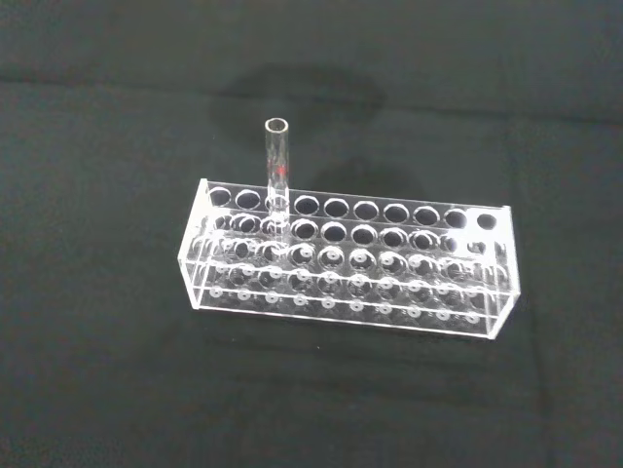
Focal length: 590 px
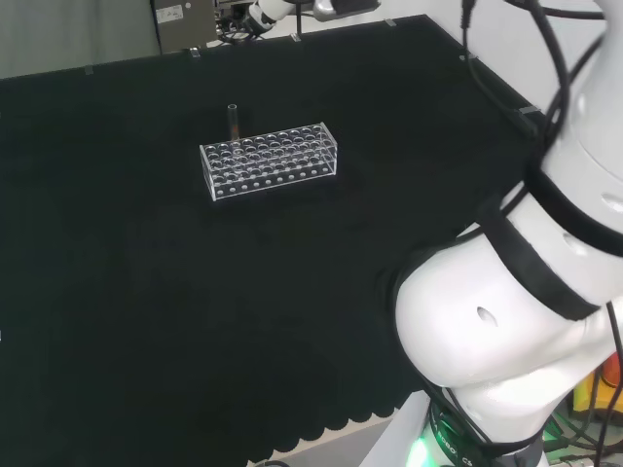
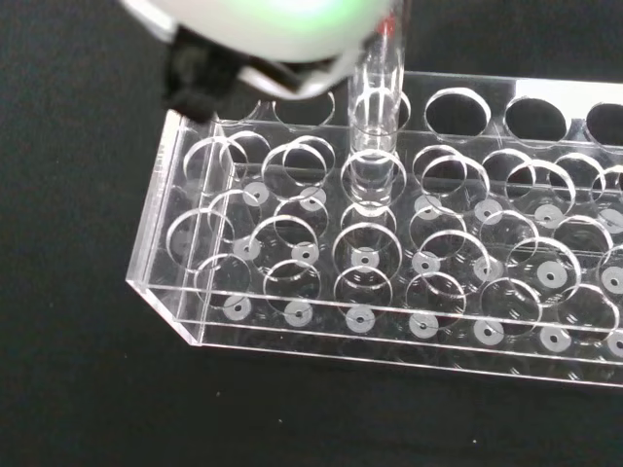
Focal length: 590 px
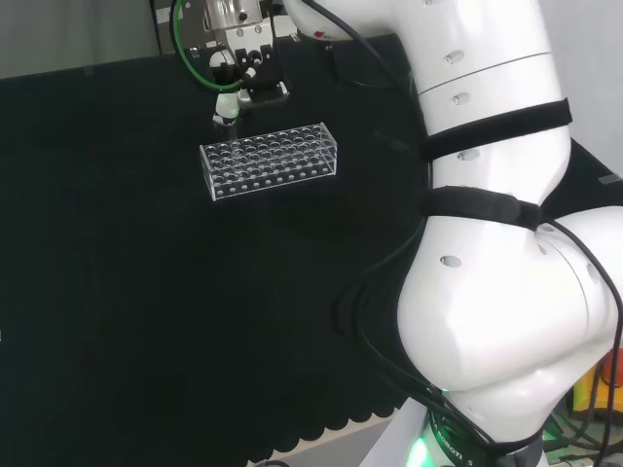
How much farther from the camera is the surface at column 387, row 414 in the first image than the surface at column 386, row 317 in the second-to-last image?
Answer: 22.1 cm
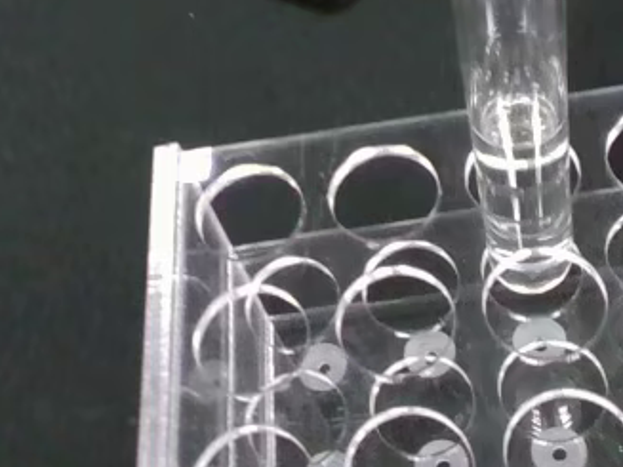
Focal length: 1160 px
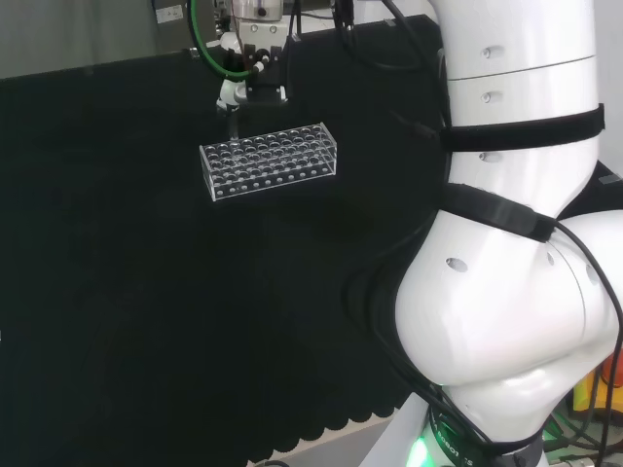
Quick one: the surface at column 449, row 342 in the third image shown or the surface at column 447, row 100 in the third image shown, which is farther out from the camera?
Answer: The surface at column 447, row 100 in the third image shown
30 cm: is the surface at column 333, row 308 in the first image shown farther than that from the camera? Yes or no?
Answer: Yes
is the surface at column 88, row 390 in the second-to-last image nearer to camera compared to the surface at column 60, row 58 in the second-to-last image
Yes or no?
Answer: Yes
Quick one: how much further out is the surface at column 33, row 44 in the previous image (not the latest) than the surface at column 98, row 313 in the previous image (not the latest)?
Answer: 5.1 cm
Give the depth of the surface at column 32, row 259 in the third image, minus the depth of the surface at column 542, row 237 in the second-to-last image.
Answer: 4.3 cm
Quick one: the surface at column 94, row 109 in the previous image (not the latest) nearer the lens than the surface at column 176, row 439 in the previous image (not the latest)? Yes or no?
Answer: No
